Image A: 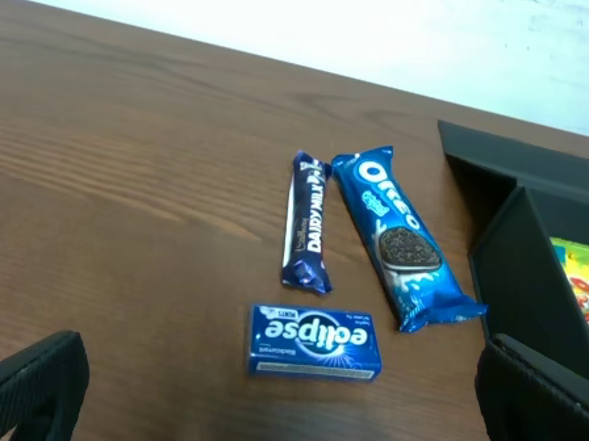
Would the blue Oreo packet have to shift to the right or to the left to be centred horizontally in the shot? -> Left
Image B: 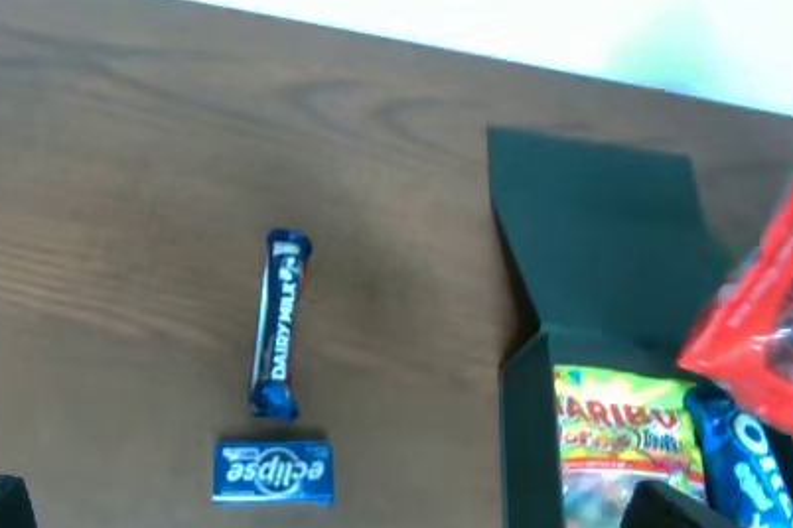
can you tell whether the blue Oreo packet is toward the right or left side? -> Left
